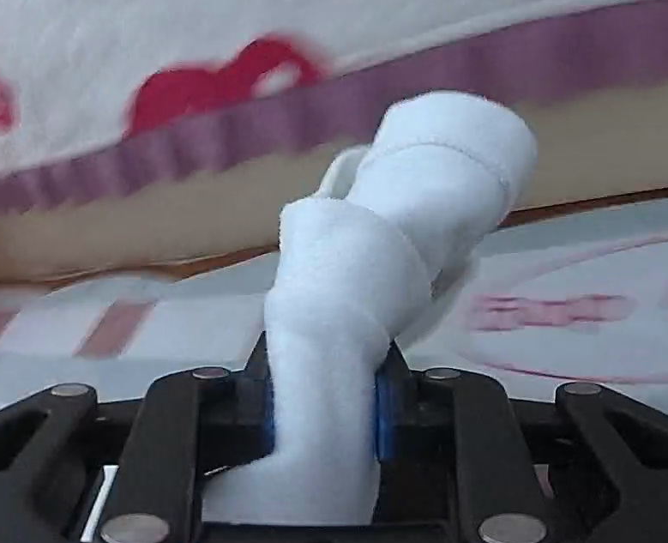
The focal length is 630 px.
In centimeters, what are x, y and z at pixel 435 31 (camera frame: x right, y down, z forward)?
(5.7, -13.3, 33.7)

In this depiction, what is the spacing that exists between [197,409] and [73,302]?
1.896 feet

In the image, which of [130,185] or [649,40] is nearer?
[649,40]

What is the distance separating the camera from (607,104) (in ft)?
1.09

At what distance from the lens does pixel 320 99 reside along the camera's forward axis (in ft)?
1.30

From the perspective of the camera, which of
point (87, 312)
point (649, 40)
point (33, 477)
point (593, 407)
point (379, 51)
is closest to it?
point (33, 477)

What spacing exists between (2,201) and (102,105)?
0.754 ft

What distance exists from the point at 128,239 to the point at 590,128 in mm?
420

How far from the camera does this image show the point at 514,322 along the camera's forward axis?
1.121ft

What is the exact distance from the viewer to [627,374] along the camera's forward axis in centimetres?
28.0

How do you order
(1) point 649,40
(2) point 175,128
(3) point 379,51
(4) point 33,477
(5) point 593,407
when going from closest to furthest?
1. (4) point 33,477
2. (5) point 593,407
3. (1) point 649,40
4. (3) point 379,51
5. (2) point 175,128

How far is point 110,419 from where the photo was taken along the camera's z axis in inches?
3.49

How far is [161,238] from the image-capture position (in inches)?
22.01

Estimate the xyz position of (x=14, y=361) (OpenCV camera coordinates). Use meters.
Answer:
(-0.318, 0.097, 0.580)

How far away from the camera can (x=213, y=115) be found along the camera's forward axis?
0.43m

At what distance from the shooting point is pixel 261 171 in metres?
0.46

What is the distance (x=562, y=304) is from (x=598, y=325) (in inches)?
1.09

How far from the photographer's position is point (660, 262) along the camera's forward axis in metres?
0.32

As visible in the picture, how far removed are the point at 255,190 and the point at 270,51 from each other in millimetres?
123

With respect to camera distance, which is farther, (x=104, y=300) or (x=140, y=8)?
(x=104, y=300)

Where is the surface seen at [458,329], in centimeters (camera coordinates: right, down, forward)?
(6.9, 3.3, 35.4)

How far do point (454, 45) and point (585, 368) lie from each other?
0.617ft

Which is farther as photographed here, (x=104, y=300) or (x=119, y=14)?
(x=104, y=300)
